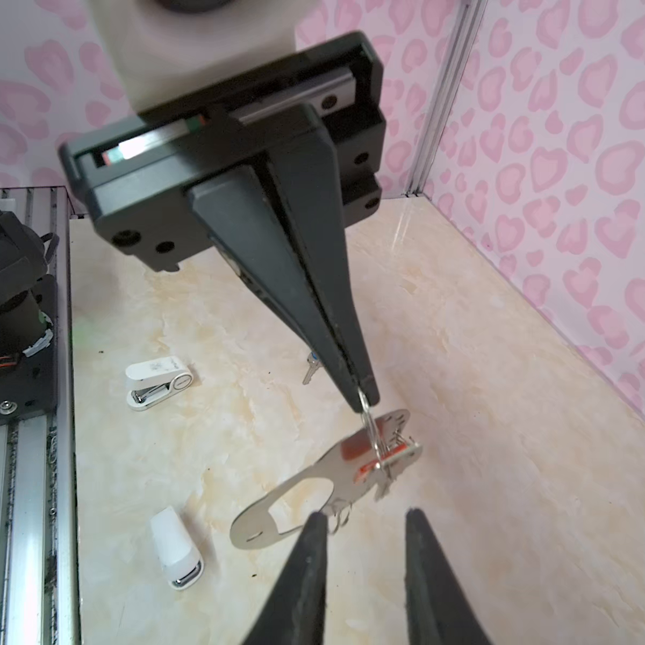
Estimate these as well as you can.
1. Assuming the orange-red tag at <383, 464> and the metal rail at <31, 503> were identical in real size, which would cover more pixels, the metal rail at <31, 503> or the orange-red tag at <383, 464>?
The orange-red tag
2. In 'from the camera, the metal rail at <31, 503> is on the ___ of the orange-red tag at <383, 464>', which option is correct, right or left?
Left
3. Measuring horizontal pixel position from the image's left edge, is the metal rail at <31, 503> nearer to that edge than the orange-red tag at <383, 464>?
Yes
4. If the arm drove the camera straight at either of the orange-red tag at <383, 464> or the metal rail at <31, 503> at the same speed, which would leave less time to stop before impact?
The orange-red tag
